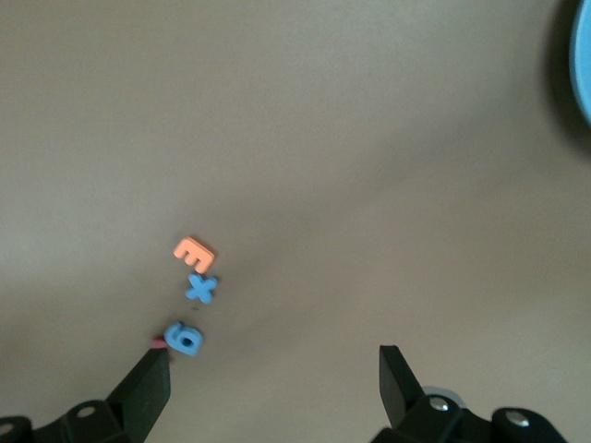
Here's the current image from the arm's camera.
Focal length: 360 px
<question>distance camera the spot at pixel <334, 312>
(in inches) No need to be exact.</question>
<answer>Roughly 13in from the viewpoint.</answer>
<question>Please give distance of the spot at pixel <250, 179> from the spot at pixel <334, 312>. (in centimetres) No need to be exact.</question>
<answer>Around 15cm, point to point.</answer>
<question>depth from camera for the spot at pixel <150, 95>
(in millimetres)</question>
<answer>The depth is 288mm.</answer>
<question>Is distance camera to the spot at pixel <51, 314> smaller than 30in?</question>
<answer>Yes.</answer>
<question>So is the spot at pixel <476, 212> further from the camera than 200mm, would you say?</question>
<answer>Yes.</answer>
